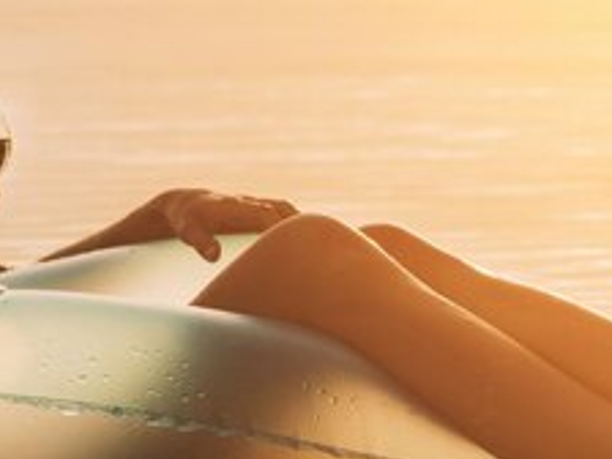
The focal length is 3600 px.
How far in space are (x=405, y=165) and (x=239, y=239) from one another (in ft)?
32.9

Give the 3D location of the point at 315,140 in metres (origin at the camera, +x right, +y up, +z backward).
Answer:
(0.06, 0.52, -21.17)

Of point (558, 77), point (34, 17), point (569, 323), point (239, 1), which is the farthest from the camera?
point (239, 1)

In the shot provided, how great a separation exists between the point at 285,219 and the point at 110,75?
21.3m

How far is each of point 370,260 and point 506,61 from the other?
24.9 metres

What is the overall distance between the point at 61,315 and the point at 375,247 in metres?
0.71

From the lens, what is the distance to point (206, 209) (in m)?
8.27

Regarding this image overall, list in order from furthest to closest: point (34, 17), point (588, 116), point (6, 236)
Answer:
point (34, 17) > point (588, 116) > point (6, 236)

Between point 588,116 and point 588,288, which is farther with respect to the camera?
point 588,116

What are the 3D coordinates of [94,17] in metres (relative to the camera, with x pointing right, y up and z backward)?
(-2.61, 2.61, -44.28)

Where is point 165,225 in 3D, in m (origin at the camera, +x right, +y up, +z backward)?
(-0.34, 0.01, -8.77)

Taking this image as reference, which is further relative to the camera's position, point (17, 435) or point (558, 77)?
point (558, 77)

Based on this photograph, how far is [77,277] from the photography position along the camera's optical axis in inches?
347

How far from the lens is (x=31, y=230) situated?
1491 centimetres

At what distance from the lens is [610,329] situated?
7.84 metres

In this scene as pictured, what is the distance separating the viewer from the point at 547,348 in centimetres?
787

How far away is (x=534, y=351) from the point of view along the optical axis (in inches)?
313

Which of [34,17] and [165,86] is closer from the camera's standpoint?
[165,86]

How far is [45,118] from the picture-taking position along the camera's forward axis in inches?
893

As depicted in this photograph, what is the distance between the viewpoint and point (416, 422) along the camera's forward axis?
803 centimetres

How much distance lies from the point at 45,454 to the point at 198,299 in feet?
1.75

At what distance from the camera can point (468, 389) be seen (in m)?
7.86

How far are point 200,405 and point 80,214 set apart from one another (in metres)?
7.86
